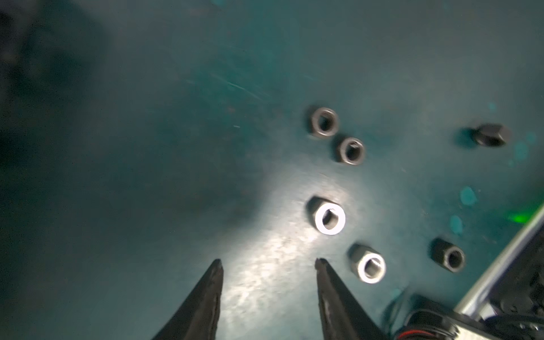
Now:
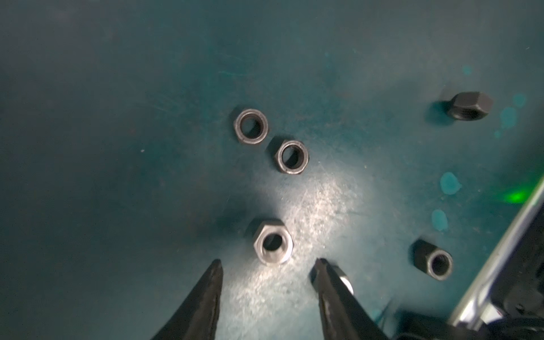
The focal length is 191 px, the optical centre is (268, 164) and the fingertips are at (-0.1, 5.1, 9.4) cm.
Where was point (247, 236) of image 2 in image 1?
[306, 208]
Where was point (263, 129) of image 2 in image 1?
[334, 125]
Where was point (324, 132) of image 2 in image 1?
[375, 137]
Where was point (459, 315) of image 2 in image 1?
[464, 306]
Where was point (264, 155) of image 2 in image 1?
[327, 146]
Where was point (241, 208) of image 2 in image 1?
[304, 184]
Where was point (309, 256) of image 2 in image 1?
[350, 235]
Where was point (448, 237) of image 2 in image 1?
[461, 239]
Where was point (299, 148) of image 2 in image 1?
[359, 145]
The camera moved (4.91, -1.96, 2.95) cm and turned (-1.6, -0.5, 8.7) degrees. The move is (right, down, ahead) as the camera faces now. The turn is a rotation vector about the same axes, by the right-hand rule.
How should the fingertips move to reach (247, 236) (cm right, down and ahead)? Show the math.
In image 1: (306, 208)
Lens distortion: small
With the camera's turn undone = (306, 208) rotated by (1.6, 0.5, -8.7) degrees = (313, 196)
Disparity in x = 313 - 247 = 66 px
Pixels from centre = 313 - 268 = 45 px
Depth = (focal length · move right - pixels from centre · move ahead) / disparity = (191 · 4.91 - 45 · 2.95) / 66 = (937.81 - 132.75) / 66 = 805.06 / 66 = 12.2 cm
Right of the camera ≈ -1.3 cm
Down from the camera ≈ 4.3 cm
From the fingertips = (right, down, depth) - fingertips = (-1.3, 4.3, 12.2) - (-0.1, 5.1, 9.4) = (-1.2, -0.8, 2.8) cm
Between the fingers? no
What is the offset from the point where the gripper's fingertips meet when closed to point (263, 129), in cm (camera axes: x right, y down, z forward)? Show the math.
In image 1: (334, 125)
Lens distortion: small
With the camera's turn undone = (334, 125) rotated by (1.6, 0.5, -8.7) degrees = (329, 110)
Disparity in x = 329 - 263 = 66 px
Pixels from centre = 329 - 268 = 61 px
Depth = (focal length · move right - pixels from centre · move ahead) / disparity = (191 · 4.91 - 61 · 2.95) / 66 = (937.81 - 179.95) / 66 = 757.86 / 66 = 11.5 cm
Right of the camera = (x - centre x) · depth / focal length = (263 - 268) · 11.5 / 191 = -0.3 cm
Down from the camera = (y - centre y) · depth / focal length = (129 - 164) · 11.5 / 191 = -2.1 cm
From the fingertips = (right, down, depth) - fingertips = (-0.3, -2.1, 11.5) - (-0.1, 5.1, 9.4) = (-0.2, -7.2, 2.1) cm
Between the fingers? no
